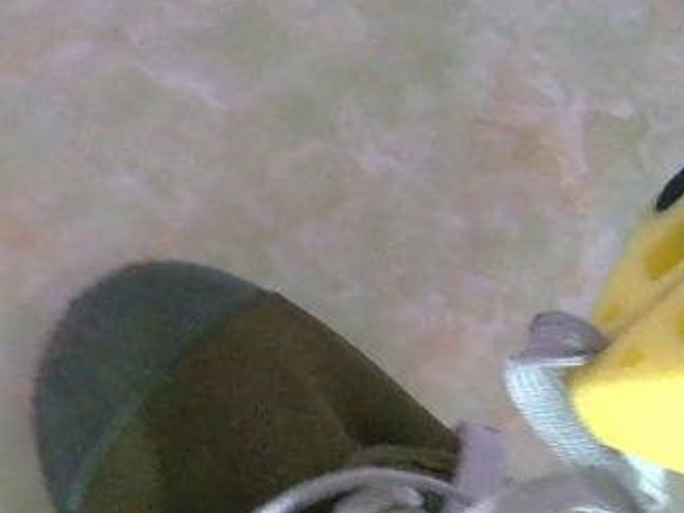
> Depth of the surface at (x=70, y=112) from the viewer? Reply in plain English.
The surface at (x=70, y=112) sits 31.4 centimeters from the camera.
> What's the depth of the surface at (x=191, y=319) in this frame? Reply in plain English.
From the lens, the surface at (x=191, y=319) is about 23.0 centimeters away.
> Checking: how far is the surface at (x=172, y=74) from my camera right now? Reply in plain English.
The camera is separated from the surface at (x=172, y=74) by 33.7 centimeters.
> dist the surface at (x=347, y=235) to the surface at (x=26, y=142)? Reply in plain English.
The vector from the surface at (x=347, y=235) to the surface at (x=26, y=142) has a length of 12.4 centimeters.
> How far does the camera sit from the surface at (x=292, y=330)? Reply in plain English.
From where the picture was taken, the surface at (x=292, y=330) is about 23.5 centimeters away.
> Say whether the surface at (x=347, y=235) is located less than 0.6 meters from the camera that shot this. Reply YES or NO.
YES
